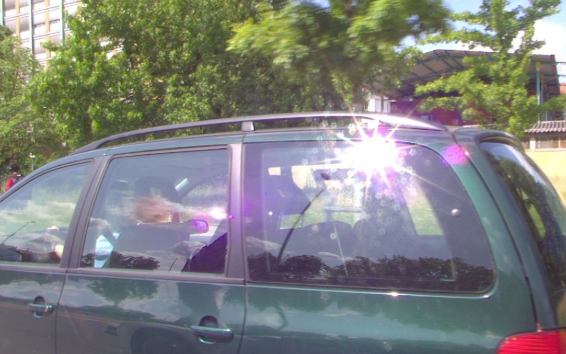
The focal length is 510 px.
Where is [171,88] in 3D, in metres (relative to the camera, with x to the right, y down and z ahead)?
(-3.83, -2.93, 17.79)

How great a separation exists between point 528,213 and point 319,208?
766 mm

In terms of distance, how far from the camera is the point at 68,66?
15.3 meters

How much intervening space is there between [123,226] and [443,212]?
60.9 inches

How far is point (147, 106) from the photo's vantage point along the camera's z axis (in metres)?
17.1

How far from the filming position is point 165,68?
20197 mm

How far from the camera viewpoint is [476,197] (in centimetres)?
156

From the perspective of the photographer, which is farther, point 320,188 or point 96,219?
point 96,219

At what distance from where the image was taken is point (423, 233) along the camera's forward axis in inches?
120

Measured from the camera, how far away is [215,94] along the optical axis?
63.8ft

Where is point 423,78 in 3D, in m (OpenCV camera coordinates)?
(12.95, -8.77, 47.00)

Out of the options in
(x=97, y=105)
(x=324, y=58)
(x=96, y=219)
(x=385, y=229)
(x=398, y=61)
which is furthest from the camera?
(x=97, y=105)

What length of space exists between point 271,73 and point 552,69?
106 ft

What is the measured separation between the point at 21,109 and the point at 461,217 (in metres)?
27.0

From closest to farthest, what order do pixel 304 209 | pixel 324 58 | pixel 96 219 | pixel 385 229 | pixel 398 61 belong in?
pixel 304 209 < pixel 96 219 < pixel 385 229 < pixel 398 61 < pixel 324 58

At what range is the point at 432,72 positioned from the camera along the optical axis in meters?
45.7

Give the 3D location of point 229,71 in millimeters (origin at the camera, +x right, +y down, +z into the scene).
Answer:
(-1724, -3311, 16806)

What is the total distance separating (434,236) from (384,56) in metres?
2.04

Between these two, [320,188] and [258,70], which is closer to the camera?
[320,188]

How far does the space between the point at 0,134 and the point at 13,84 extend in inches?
129

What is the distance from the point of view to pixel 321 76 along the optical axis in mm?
4971

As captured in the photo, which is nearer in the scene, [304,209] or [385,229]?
[304,209]

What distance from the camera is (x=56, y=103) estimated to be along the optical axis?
1522cm
